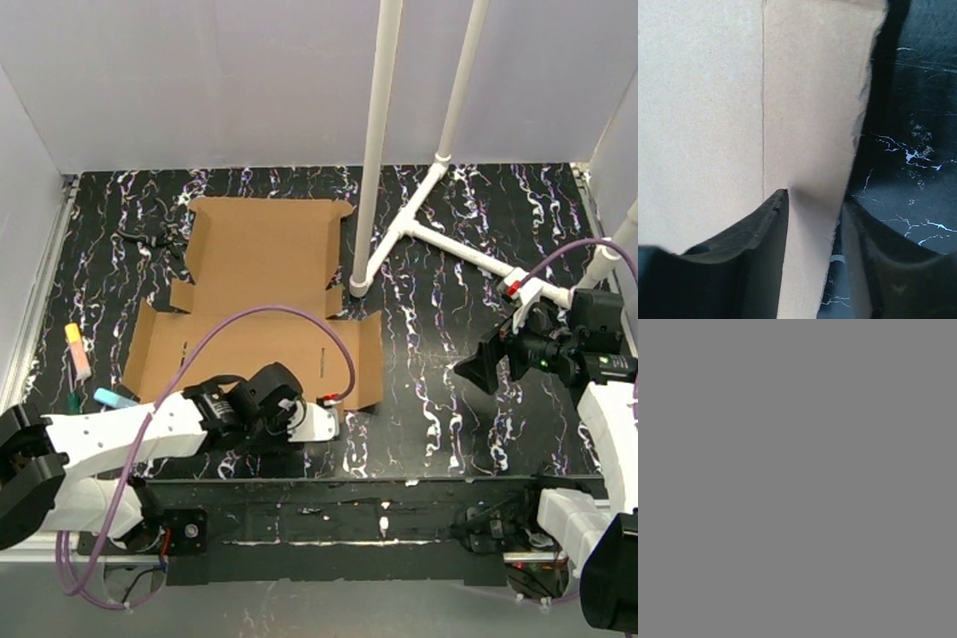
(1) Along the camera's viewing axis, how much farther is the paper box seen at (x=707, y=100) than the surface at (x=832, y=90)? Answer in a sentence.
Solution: Relative to the camera, the paper box seen at (x=707, y=100) is deeper than the surface at (x=832, y=90) by 3.1cm.
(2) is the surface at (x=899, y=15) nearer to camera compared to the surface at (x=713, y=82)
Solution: yes
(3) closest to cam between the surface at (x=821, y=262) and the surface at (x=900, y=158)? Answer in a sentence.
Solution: Of the surface at (x=900, y=158) and the surface at (x=821, y=262), the one nearer the lens is the surface at (x=900, y=158).
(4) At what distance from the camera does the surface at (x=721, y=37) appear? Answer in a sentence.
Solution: In this image, the depth of the surface at (x=721, y=37) is roughly 13.7cm.
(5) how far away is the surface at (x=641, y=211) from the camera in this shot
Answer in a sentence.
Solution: The range from the camera to the surface at (x=641, y=211) is 24.3cm.
